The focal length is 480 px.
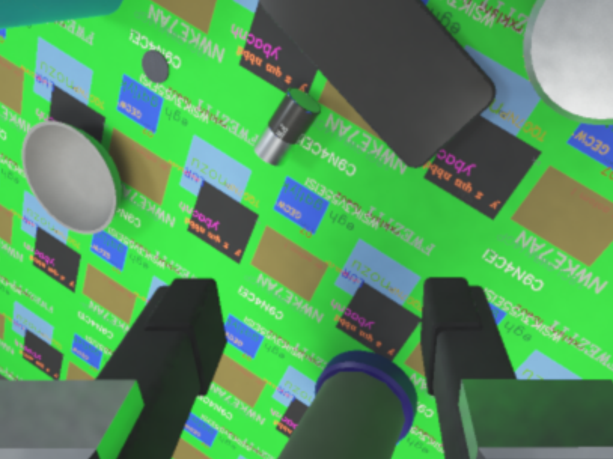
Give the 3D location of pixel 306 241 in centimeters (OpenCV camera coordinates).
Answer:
(0.1, 1.0, 39.0)

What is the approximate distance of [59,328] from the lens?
1.904 feet

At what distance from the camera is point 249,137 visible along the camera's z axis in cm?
37.8

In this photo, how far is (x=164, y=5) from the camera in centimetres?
36.8

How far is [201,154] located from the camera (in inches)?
15.88

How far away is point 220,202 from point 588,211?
278 mm

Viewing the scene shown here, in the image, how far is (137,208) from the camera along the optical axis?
457 millimetres

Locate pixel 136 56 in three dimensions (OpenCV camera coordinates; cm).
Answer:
(-12.8, -13.2, 39.5)

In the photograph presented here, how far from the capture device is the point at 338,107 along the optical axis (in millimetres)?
337

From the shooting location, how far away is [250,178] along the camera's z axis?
15.39 inches

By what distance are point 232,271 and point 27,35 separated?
25.4 centimetres

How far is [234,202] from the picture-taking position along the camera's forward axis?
0.407 m
